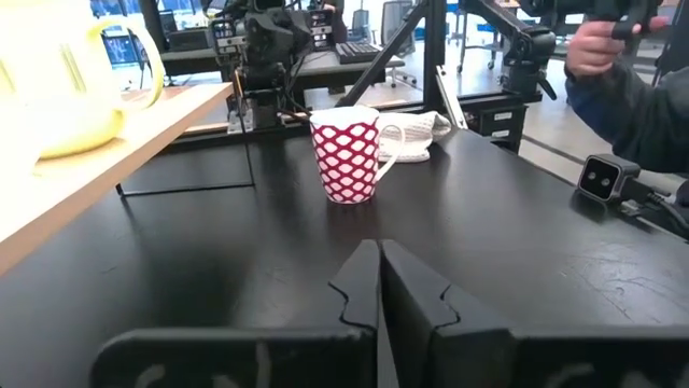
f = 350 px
what is distance of the spot at column 603, row 315 to the camera
268 mm

Given the spot at column 339, row 77 and the spot at column 188, row 107, return the one closer to the camera.
The spot at column 188, row 107

Need to know the nearer one: the spot at column 164, row 301 or the spot at column 312, row 312.
The spot at column 312, row 312

